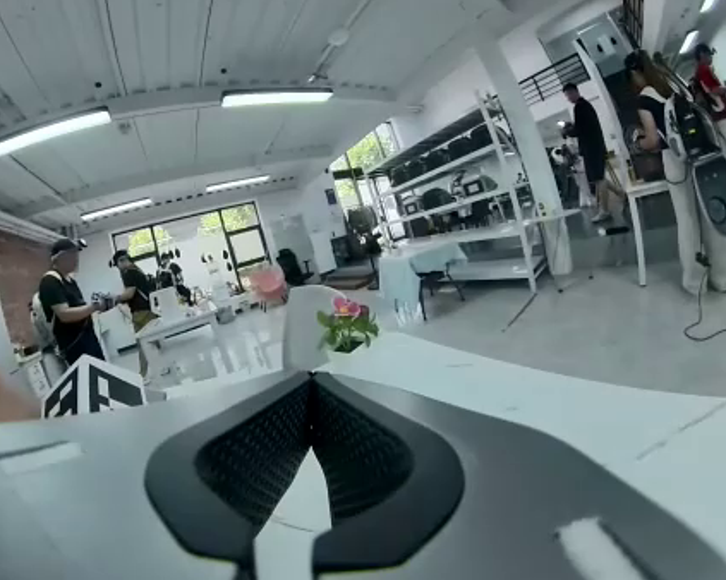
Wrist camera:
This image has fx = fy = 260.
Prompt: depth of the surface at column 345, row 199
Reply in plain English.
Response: 5.11m or so.

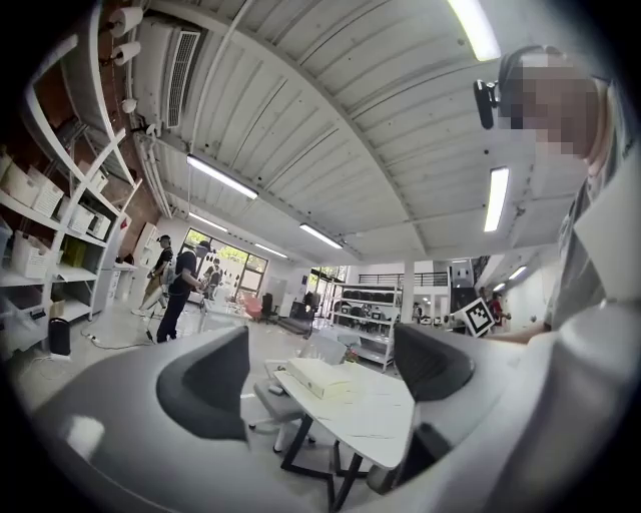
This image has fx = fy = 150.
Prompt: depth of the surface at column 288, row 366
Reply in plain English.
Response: 0.71m or so.

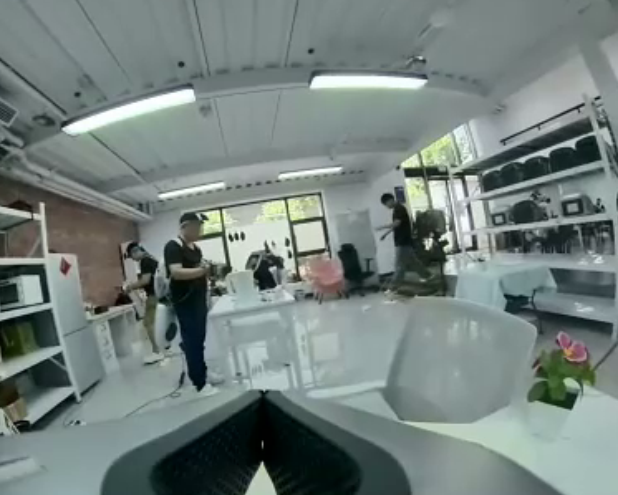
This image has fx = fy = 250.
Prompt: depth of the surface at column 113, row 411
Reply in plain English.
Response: 1.48m or so.

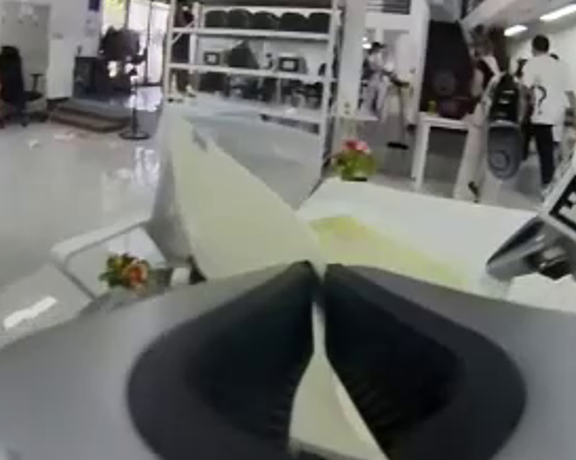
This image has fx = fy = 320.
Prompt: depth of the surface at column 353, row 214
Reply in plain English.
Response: 0.69m or so.

